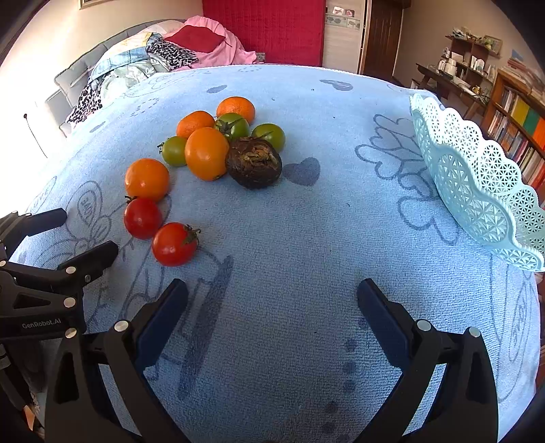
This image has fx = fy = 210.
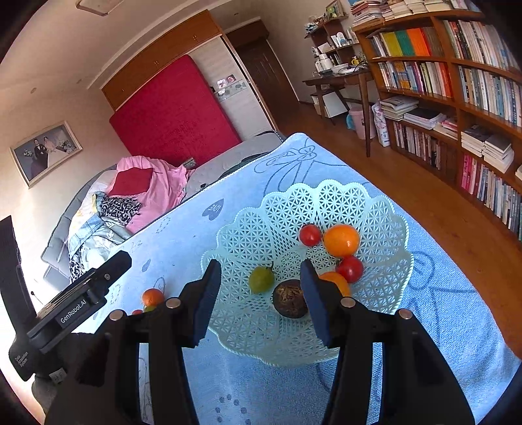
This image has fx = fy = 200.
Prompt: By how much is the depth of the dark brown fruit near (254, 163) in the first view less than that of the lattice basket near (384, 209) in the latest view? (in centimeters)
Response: 4 cm

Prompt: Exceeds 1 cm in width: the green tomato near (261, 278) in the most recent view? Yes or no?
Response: yes

